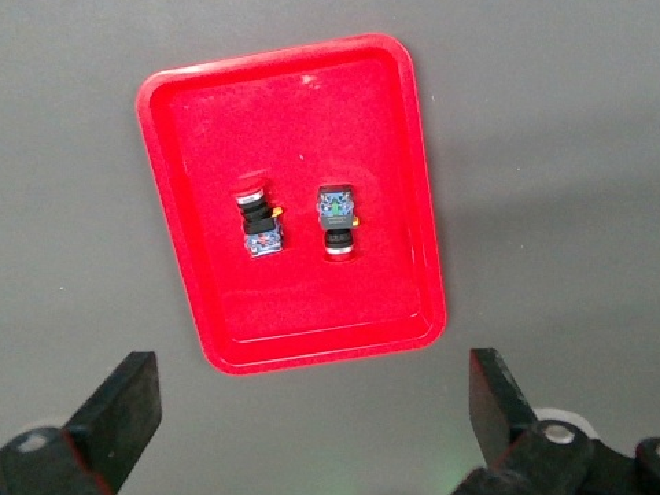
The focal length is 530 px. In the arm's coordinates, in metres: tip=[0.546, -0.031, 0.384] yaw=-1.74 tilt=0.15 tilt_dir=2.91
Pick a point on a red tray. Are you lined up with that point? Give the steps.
Red tray: pixel (301, 119)
Spot straight below the gripper: (342, 156)
Offset right in the picture ~ -0.041 m
Offset up in the picture ~ 0.038 m
Picture right, in the arm's axes = (cos(yaw), sin(yaw)) = (cos(-1.74), sin(-1.74)) = (-0.168, -0.986)
Picture up, in the arm's axes = (-sin(yaw), cos(yaw)) = (0.986, -0.168)
Move = offset right * picture right + offset up * picture up = -0.041 * (-0.168, -0.986) + 0.038 * (0.986, -0.168) = (0.044, 0.034) m
Goal = tip + move = (0.546, -0.031) + (0.044, 0.034) = (0.590, 0.003) m
Length of the move = sqrt(0.044**2 + 0.034**2) = 0.056 m
Lined up (within 0.02 m)? 0.056 >= 0.02, so no
